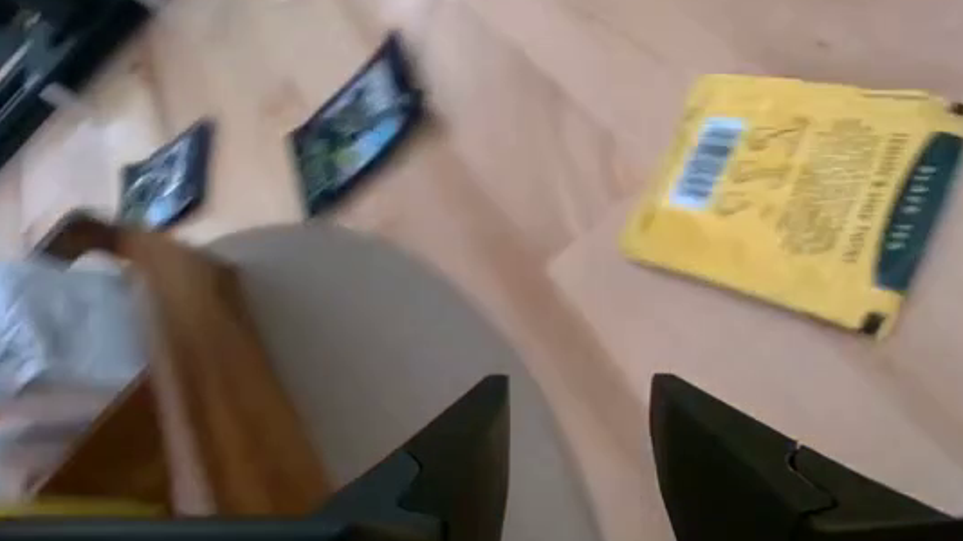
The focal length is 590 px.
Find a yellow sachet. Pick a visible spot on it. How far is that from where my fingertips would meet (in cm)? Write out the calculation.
Where the fingertips would meet: at (583, 404), depth: about 11.0 cm
Yellow sachet: at (787, 213), depth: about 15.4 cm
Ahead = object depth - fingertip depth = 15.4 - 11.0 = 4.4 cm
Right of the fingertips: about 5.8 cm
Down from the fingertips: about -4.3 cm
Straight-line distance = sqrt(ahead^2 + right^2 + down^2) = sqrt(4.4^2 + 5.8^2 + (-4.3)^2) = 8.5 cm
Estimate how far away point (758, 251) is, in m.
0.154
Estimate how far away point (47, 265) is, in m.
0.210
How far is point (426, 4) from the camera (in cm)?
27.6
